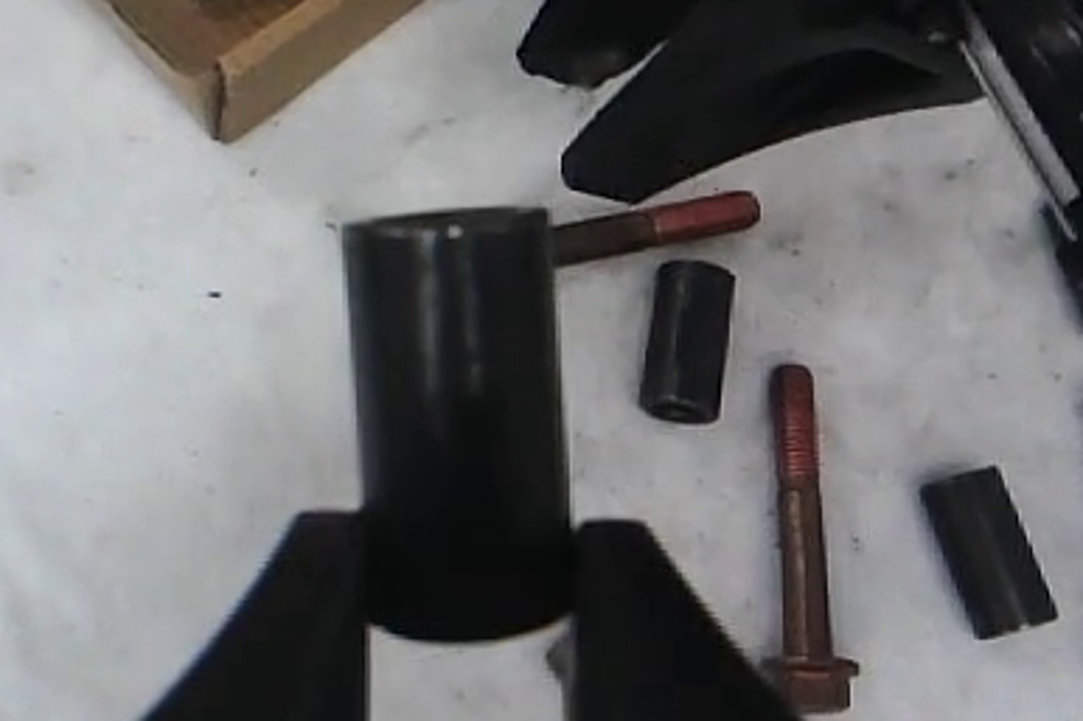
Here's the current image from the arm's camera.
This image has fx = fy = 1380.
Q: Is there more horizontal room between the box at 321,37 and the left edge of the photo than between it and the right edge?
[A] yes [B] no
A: B
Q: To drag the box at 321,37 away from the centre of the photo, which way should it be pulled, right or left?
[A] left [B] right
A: A
